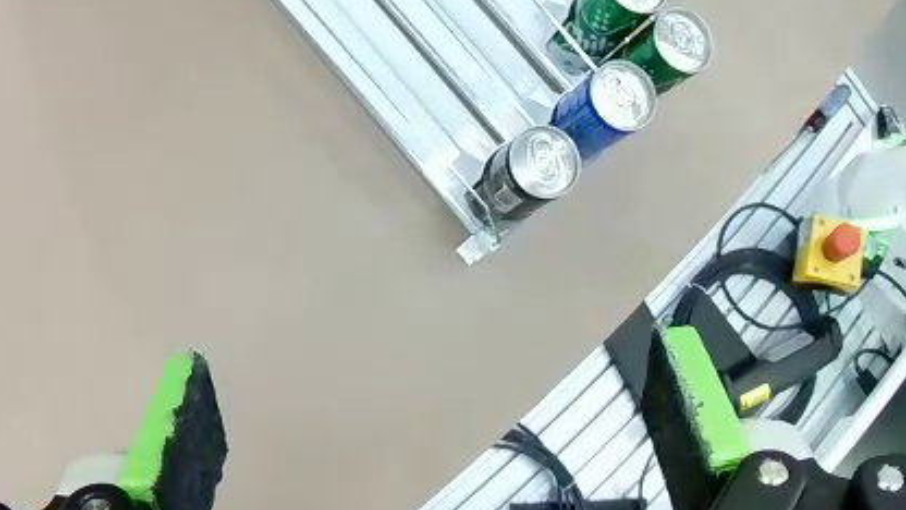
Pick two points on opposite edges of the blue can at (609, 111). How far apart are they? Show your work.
Actual size ≈ 4.7 cm
Edges: (585, 81), (627, 134)
Size in pixels = √((627 − 585)² + (134 − 81)²) = 68 px
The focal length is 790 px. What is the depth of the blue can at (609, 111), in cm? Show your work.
Depth = focal length × actual size ÷ size in pixels = 790 × 4.7 ÷ 68 = 54.6 cm
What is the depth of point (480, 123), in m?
0.660
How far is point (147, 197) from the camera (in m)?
0.605
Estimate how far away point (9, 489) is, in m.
0.530
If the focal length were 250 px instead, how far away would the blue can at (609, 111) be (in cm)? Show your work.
Depth = focal length × actual size ÷ size in pixels = 250 × 4.7 ÷ 68 = 17.3 cm
